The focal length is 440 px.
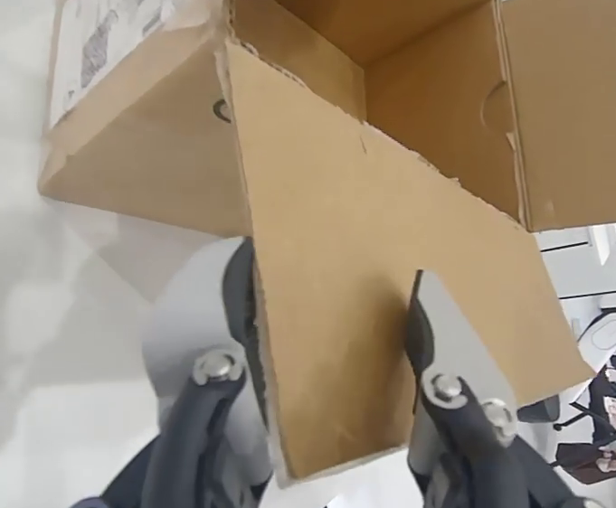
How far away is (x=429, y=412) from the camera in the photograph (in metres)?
0.083

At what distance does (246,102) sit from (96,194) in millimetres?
142

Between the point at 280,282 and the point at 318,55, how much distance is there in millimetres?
378

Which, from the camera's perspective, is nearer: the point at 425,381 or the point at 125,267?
the point at 425,381

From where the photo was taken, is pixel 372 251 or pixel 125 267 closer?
pixel 372 251

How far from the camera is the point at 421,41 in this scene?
1.437ft

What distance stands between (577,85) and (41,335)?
0.430 metres

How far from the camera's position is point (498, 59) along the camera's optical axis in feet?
1.262

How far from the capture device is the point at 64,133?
21.0cm

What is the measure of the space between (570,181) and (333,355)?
335 mm

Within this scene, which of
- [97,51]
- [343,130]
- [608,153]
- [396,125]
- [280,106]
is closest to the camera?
[280,106]

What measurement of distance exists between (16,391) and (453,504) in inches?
8.59

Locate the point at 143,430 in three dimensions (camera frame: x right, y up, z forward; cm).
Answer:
(-9.6, -10.3, 24.9)

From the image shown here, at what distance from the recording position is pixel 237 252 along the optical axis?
4.35 inches

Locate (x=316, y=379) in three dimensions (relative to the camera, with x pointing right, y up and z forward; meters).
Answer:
(0.002, -0.033, 0.112)

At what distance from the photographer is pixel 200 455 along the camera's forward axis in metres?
0.073

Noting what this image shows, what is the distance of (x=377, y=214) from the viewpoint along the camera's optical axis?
0.525 feet

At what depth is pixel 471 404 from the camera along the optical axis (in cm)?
8.2

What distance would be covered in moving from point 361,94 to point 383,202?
352 millimetres

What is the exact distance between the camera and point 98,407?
234 mm

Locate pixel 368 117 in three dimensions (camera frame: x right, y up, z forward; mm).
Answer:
(67, 151, 482)

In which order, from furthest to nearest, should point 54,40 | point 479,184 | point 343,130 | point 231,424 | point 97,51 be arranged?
point 479,184 > point 54,40 > point 97,51 > point 343,130 > point 231,424

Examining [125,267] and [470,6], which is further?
[470,6]
